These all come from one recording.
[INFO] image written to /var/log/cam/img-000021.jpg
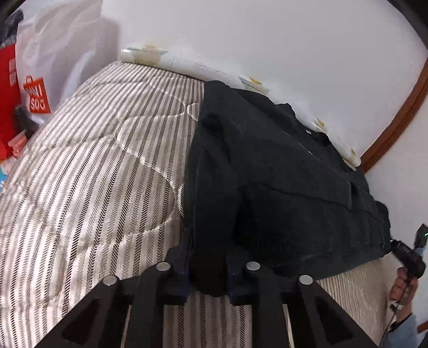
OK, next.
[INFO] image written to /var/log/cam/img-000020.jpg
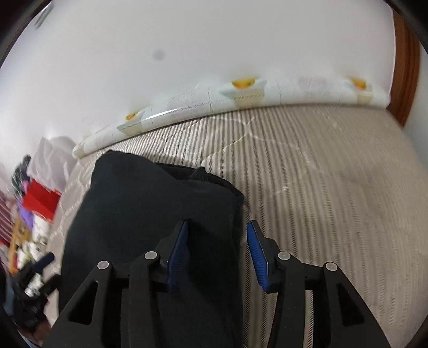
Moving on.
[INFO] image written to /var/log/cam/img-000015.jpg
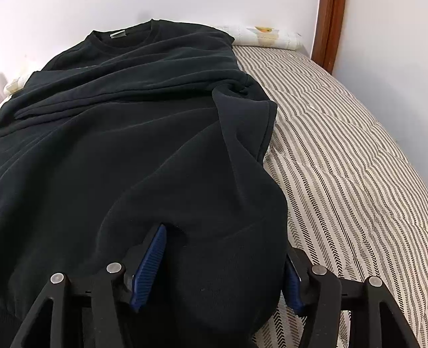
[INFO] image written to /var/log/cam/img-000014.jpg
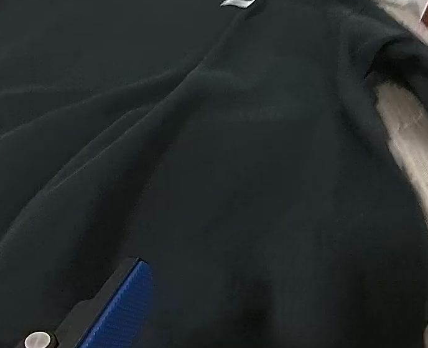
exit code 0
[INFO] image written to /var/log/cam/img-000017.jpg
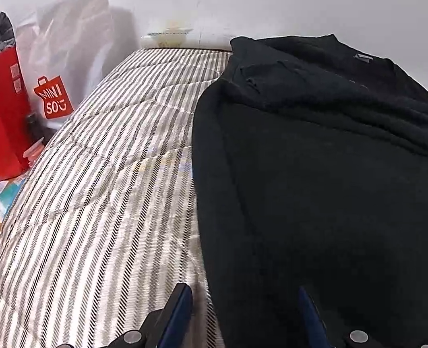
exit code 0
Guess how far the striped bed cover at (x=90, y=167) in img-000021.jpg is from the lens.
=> Around 12.0 cm.
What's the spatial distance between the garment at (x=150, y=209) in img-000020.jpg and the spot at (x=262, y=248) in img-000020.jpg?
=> They're about 11.3 cm apart.
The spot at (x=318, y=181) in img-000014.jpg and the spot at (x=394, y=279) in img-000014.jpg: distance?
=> That's roughly 7.2 cm.
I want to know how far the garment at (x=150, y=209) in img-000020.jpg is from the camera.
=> Around 15.2 cm.
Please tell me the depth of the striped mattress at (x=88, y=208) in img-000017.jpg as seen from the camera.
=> 16.0 cm from the camera.
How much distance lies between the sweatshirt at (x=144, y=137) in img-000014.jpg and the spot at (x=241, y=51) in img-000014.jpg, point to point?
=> Roughly 14.9 cm.
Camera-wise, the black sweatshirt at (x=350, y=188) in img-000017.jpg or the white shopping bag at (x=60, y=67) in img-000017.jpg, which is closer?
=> That's the black sweatshirt.
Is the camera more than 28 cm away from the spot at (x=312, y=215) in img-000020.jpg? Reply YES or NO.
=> NO
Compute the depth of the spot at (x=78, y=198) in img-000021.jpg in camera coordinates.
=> About 10.0 cm.
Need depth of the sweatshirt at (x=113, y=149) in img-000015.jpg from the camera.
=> 16.2 cm or so.
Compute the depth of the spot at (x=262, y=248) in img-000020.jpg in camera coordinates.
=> That's 8.6 cm.
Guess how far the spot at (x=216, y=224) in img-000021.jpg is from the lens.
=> Roughly 10.9 cm.
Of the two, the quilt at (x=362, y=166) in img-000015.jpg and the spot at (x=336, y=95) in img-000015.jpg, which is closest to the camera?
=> The quilt at (x=362, y=166) in img-000015.jpg sits closer.
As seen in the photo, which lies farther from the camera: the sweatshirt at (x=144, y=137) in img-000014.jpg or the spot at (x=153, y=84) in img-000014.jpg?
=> Looks like the spot at (x=153, y=84) in img-000014.jpg.
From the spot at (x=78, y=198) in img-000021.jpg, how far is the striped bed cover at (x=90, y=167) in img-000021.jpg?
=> 3.2 cm
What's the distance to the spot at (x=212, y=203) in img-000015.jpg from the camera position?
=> Roughly 12.4 cm.
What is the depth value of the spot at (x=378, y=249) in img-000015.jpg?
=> It's about 11.4 cm away.
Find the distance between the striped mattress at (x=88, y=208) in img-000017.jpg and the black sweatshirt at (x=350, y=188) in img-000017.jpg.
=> 20.2 cm
